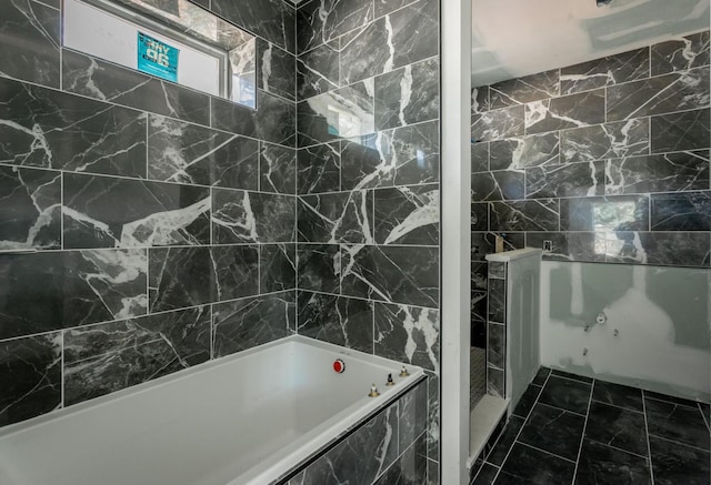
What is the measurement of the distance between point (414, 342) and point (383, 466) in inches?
21.4

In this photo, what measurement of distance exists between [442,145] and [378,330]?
98 cm

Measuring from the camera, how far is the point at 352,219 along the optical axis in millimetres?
1834

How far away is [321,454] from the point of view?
104cm

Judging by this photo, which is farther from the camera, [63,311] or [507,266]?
[507,266]

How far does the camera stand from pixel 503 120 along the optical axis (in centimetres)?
330

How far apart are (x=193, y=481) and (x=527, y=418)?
2.01 m

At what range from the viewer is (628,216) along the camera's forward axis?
265 centimetres

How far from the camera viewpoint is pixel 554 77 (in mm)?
3033

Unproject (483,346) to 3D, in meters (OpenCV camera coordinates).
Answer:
(1.11, 0.90, 2.87)

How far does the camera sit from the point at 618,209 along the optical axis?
2691 millimetres

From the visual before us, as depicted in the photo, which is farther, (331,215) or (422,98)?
(331,215)

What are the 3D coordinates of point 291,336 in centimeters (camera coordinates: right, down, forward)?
(-41, 60, 210)

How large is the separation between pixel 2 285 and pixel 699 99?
13.5 ft

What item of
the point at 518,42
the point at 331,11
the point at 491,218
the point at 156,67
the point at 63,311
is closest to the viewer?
the point at 63,311

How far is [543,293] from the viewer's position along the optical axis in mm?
3045

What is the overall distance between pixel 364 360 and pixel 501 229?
7.28ft

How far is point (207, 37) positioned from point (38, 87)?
84 centimetres

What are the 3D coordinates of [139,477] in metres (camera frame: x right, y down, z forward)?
(-0.86, 0.94, 1.33)

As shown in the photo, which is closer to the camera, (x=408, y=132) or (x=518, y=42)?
(x=408, y=132)

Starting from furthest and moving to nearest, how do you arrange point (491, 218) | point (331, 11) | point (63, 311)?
point (491, 218) → point (331, 11) → point (63, 311)

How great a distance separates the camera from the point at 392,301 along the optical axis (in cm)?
170

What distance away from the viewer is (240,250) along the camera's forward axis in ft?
5.94
